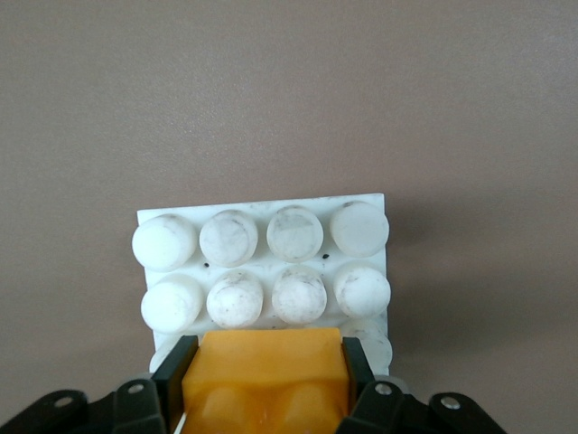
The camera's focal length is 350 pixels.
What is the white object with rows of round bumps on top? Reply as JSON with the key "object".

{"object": "toy building brick"}

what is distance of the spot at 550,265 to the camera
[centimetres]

19.7 cm.

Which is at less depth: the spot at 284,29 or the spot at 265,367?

The spot at 265,367.

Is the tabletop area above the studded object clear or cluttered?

Clear

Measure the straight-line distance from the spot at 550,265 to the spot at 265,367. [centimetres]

17.4 cm.

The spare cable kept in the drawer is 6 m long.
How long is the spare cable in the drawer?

6 m

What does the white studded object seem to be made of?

Probably plastic

